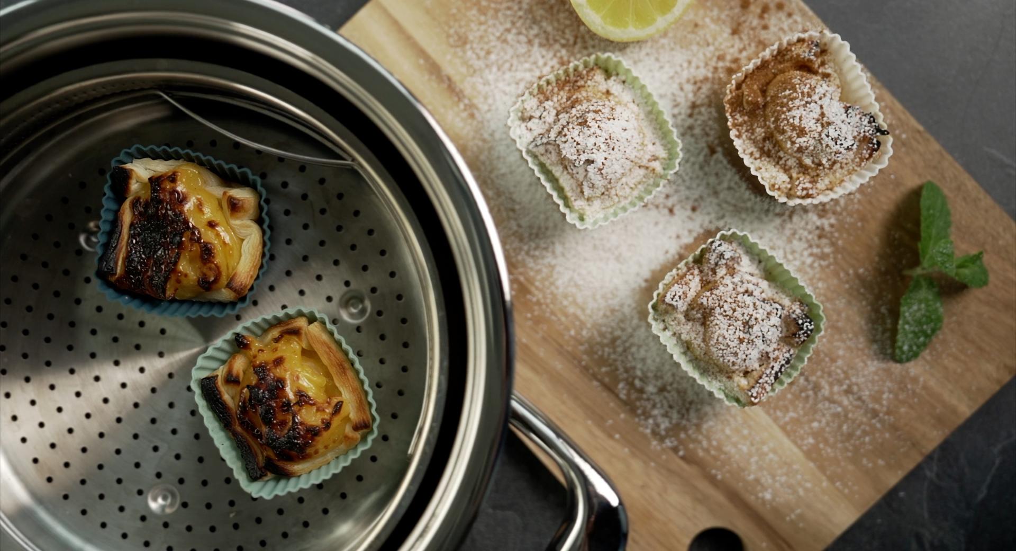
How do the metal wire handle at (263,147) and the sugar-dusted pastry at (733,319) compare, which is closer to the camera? The metal wire handle
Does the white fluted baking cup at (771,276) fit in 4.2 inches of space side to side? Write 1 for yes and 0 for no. 1
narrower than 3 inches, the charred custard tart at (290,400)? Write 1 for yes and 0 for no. 1
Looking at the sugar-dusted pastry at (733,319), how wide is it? 2.1 inches
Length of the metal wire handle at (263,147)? 2.9 inches
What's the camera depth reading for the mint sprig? 13.8 inches
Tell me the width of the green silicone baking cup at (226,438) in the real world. 2.3 inches
